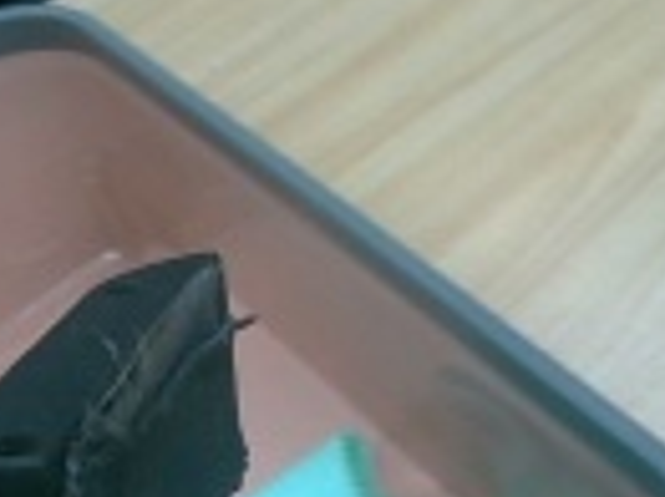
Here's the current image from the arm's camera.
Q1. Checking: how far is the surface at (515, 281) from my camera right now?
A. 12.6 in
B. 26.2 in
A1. A

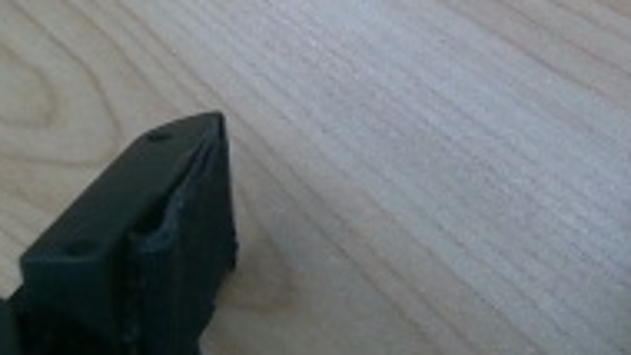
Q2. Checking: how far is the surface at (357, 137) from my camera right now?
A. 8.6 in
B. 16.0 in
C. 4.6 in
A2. C

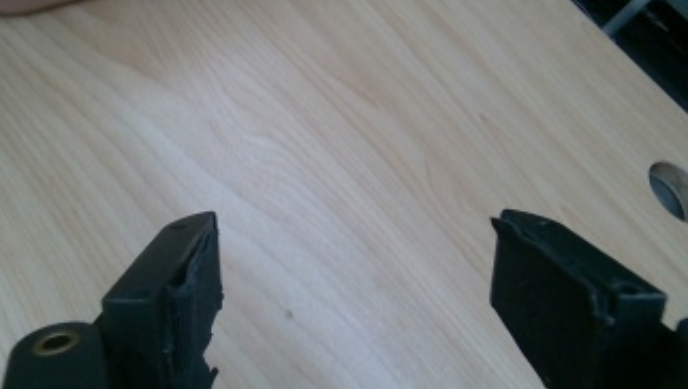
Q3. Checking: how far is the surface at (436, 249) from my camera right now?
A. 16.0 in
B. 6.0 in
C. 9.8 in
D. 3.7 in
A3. C

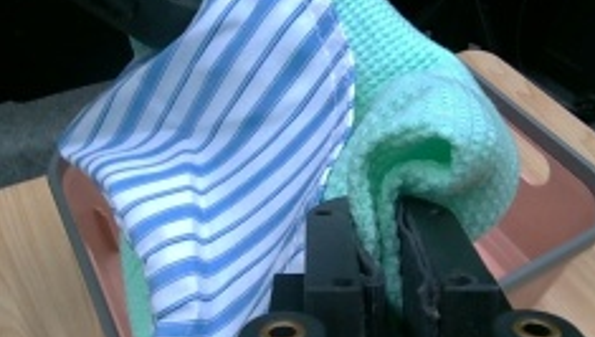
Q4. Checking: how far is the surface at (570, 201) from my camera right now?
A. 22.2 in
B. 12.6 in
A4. B

